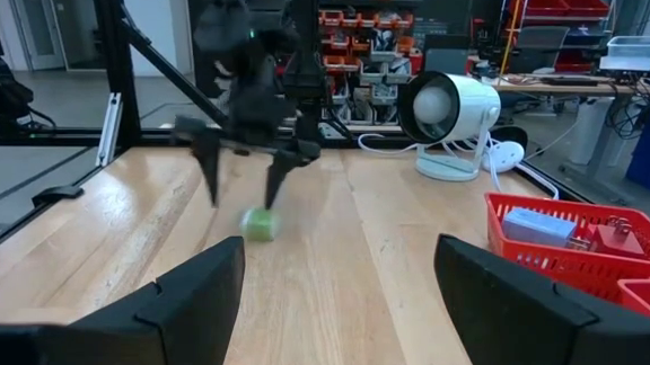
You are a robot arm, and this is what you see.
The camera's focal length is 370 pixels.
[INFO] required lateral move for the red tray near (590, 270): right
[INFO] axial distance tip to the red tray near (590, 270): 16.7cm
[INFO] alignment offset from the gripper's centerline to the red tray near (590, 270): right 23.4cm and down 12.0cm
